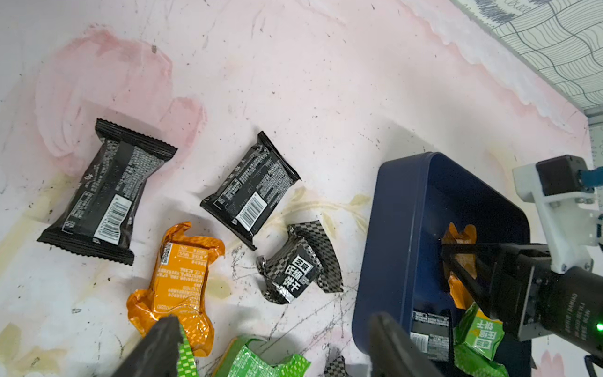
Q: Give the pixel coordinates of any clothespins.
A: I don't see any clothespins in this image.
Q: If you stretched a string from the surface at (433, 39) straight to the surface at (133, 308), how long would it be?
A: Approximately 18.4 inches.
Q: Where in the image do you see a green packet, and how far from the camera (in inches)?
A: (478, 338), 14.5 inches
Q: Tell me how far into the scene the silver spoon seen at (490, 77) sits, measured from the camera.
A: I can't tell, because I don't see any silver spoon.
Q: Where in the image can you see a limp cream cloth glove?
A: I can't find the limp cream cloth glove in this picture.
